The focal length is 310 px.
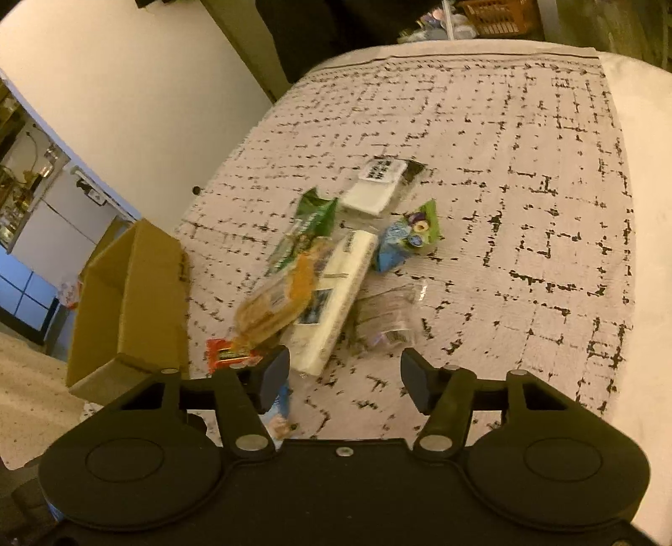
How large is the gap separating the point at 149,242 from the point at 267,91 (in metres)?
1.473

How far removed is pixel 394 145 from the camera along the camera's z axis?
33.1cm

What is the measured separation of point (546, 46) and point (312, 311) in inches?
19.92

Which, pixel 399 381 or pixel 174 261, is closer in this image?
pixel 399 381

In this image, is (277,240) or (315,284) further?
(277,240)

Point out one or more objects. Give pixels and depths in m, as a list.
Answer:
- snacks [315,267]: 0.238 m

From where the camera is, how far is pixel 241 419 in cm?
6.4

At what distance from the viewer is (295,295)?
0.687 ft

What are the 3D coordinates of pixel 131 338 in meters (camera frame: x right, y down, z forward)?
(-0.201, 0.058, 0.243)

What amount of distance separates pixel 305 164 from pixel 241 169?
0.453 ft

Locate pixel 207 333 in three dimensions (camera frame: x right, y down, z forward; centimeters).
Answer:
(-15.0, 6.2, 31.8)

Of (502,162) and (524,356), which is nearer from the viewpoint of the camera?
(524,356)

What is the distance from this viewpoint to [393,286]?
0.235 meters

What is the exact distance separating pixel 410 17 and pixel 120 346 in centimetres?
74.9

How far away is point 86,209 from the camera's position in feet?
5.644

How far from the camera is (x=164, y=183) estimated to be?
119.5cm

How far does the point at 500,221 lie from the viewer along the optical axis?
0.216m

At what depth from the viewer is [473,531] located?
1.29 inches
